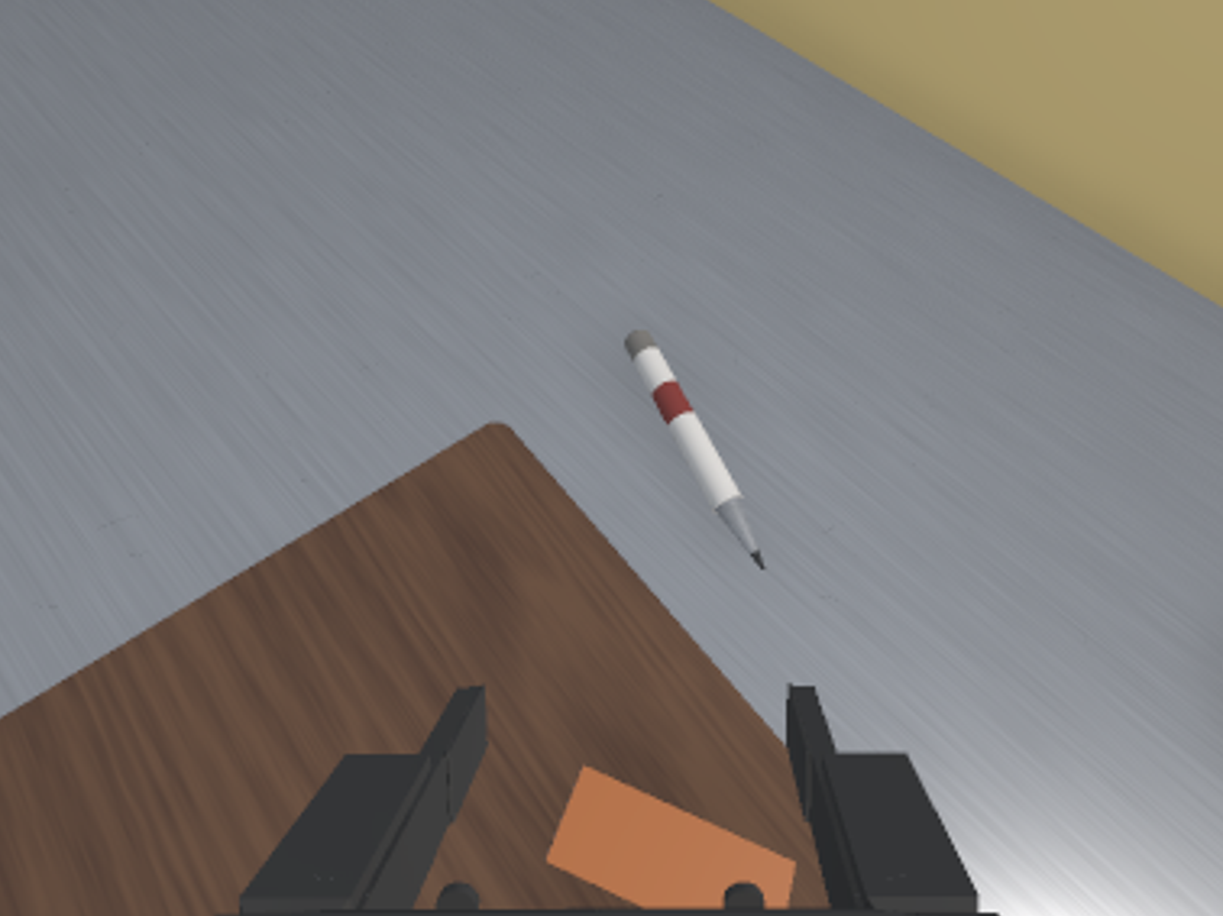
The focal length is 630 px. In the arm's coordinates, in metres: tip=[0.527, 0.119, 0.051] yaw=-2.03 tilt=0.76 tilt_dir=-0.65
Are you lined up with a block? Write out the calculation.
Block: at (658, 849)
Where the gripper would land if lowered straight down: (594, 764)
Offset right in the image ≈ 0.021 m
Offset up in the image ≈ -0.026 m
Image right, in the arm's axes = (cos(yaw), sin(yaw)) = (cos(-2.03), sin(-2.03)) = (-0.443, -0.896)
Image up, in the arm's axes = (-sin(yaw), cos(yaw)) = (0.896, -0.443)
Move = offset right × image right + offset up × image up = 0.021 × (-0.443, -0.896) + (-0.026) × (0.896, -0.443) = (-0.033, -0.007) m
New position = tip + move = (0.527, 0.119) + (-0.033, -0.007) = (0.494, 0.112) m
Length of the move = √((-0.033)² + (-0.007)²) = 0.034 m
Lined up (within 0.02 m)? 0.034 ≥ 0.02, so no
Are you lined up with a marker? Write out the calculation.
Marker: at (690, 438)
Where the gripper would land if lowered straight down: (594, 764)
Offset right in the image ≈ 0.036 m
Offset up in the image ≈ 0.141 m
Image right, in the arm's axes = (cos(yaw), sin(yaw)) = (cos(-2.03), sin(-2.03)) = (-0.443, -0.896)
Image up, in the arm's axes = (-sin(yaw), cos(yaw)) = (0.896, -0.443)
Move = offset right × image right + offset up × image up = 0.036 × (-0.443, -0.896) + 0.141 × (0.896, -0.443) = (0.110, -0.095) m
New position = tip + move = (0.527, 0.119) + (0.110, -0.095) = (0.637, 0.024) m
Length of the move = √(0.110² + (-0.095)²) = 0.145 m
Lined up (within 0.02 m)? 0.145 ≥ 0.02, so no
